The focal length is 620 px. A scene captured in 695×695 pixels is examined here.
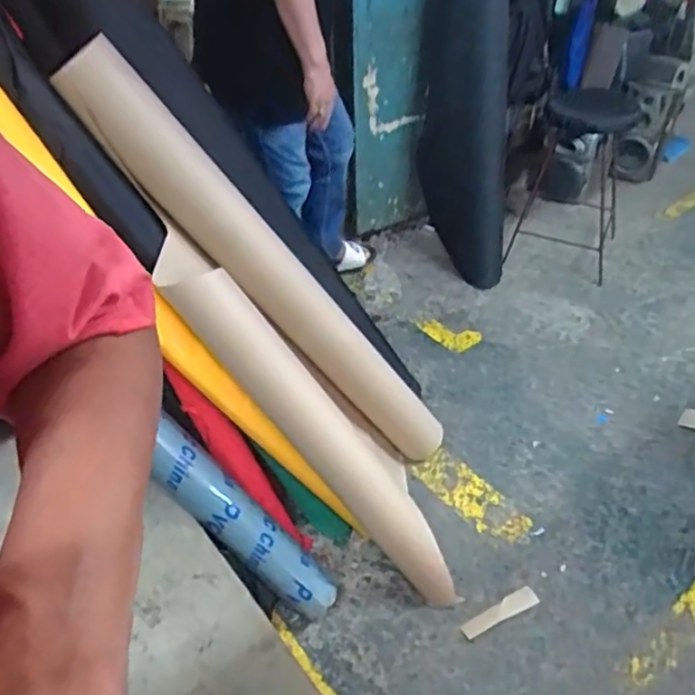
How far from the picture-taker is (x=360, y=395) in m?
1.585

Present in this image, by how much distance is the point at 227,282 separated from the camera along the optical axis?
1.204 m

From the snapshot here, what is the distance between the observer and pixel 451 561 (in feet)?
4.938

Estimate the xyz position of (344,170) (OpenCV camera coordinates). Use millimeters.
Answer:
(-10, -573, 2025)

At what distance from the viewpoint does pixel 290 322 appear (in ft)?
4.689

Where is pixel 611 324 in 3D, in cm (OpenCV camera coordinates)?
(94.2, -8.2, 223.1)

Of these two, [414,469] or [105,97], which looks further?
[414,469]

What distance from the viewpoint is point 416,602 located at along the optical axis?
1.439m

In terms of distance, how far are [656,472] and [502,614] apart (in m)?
0.645

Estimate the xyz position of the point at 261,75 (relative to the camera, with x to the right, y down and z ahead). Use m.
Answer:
(-0.211, -0.664, 1.525)

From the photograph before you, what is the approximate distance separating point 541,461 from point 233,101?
1.274 m

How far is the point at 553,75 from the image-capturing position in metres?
2.458

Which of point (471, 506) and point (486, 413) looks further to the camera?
point (486, 413)

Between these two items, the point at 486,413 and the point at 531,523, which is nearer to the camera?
the point at 531,523

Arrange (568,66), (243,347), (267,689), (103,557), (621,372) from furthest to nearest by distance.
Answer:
(568,66) → (621,372) → (243,347) → (267,689) → (103,557)

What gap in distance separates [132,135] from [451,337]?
1.265 metres

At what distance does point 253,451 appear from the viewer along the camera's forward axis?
4.750 feet

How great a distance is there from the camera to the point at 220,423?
1410 mm

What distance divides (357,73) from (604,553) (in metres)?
1.612

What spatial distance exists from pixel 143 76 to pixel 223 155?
8.26 inches

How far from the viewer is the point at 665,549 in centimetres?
152.5

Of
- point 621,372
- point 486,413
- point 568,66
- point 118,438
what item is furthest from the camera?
point 568,66

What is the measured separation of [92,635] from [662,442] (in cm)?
188.7
